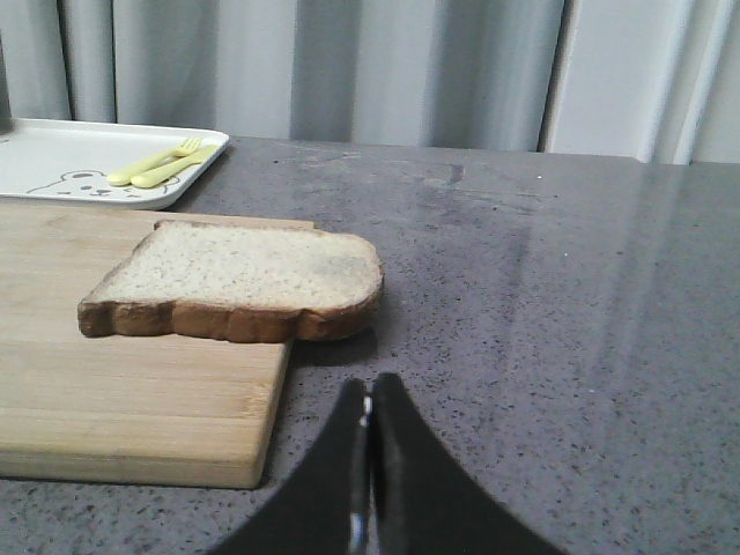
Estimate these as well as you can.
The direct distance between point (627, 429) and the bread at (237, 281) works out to 7.6 inches.
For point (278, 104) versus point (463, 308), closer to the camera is point (463, 308).
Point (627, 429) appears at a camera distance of 9.9 inches.
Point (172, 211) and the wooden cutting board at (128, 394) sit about 10.6 inches from each other.
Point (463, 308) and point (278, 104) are 19.6 inches apart.
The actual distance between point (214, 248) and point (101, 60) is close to 20.0 inches.
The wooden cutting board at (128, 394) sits 9.0 inches from the camera.
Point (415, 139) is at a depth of 30.0 inches.
